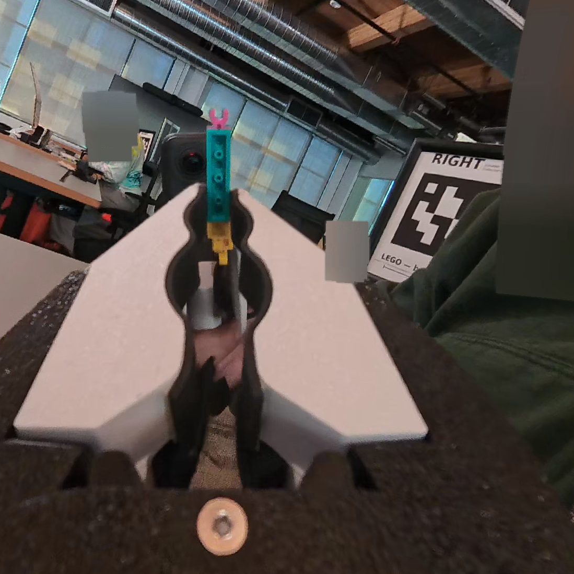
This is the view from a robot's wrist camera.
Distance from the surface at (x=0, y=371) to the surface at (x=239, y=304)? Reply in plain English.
Around 143 millimetres, point to point.
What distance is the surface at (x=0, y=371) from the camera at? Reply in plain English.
67 millimetres, roughly.
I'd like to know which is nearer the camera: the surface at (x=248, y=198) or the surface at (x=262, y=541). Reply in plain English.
The surface at (x=262, y=541) is nearer.
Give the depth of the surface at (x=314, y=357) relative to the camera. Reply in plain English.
Around 80 millimetres.
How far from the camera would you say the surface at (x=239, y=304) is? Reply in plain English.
I'd say 208 millimetres.
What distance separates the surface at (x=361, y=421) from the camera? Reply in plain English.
Roughly 71 millimetres.
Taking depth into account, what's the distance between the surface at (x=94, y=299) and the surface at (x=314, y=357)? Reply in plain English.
46 millimetres or so.
